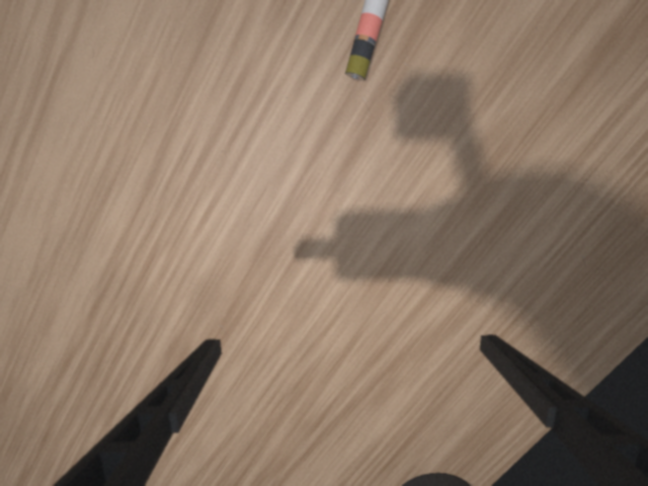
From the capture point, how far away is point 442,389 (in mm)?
291

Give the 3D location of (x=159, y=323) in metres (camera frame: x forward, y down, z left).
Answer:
(0.273, 0.069, 0.141)

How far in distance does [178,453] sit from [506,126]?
0.407 metres

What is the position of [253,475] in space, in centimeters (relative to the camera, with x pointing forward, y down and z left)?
(32.0, 23.3, 7.1)

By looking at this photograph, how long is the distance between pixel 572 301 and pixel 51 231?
0.427 meters

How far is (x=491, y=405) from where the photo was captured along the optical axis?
29.6cm

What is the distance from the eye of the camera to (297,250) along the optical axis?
255mm

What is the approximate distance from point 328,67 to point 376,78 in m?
0.034

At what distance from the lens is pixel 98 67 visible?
0.219m

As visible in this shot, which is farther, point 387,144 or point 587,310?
point 587,310

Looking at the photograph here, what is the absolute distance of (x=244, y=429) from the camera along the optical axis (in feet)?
0.997

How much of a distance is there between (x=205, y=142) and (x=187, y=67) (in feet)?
0.163

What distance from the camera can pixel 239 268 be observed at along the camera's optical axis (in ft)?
0.851

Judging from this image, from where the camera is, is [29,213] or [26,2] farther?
[29,213]

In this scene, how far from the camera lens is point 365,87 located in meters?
0.222

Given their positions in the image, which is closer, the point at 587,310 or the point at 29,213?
the point at 29,213

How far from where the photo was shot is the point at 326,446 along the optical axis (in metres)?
0.309
